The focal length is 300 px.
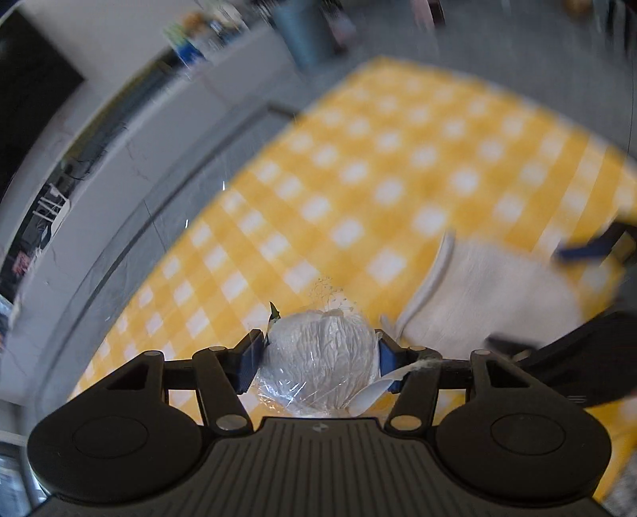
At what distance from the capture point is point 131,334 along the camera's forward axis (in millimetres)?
331

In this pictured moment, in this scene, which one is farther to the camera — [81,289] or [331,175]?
[81,289]

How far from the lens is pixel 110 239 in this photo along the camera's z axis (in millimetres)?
1284

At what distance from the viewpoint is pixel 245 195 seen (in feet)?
1.164

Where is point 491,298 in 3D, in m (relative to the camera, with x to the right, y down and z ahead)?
(0.128, 0.024, 0.196)

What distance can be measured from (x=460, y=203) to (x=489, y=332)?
119 mm

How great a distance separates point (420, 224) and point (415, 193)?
0.037 meters

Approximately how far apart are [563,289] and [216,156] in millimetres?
1303

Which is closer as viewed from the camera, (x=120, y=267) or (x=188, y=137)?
(x=120, y=267)

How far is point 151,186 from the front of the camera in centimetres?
130.0

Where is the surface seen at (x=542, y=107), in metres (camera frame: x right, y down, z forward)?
(0.779, -0.554, 0.714)

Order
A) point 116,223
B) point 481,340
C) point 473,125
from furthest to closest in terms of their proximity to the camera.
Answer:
point 116,223, point 473,125, point 481,340

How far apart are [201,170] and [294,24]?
0.829m

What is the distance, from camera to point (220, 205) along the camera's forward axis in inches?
14.40

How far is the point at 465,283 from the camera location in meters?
0.207

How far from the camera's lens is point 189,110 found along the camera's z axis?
1.204m

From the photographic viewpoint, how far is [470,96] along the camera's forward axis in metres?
0.298

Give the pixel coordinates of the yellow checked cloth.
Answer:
(378, 159)
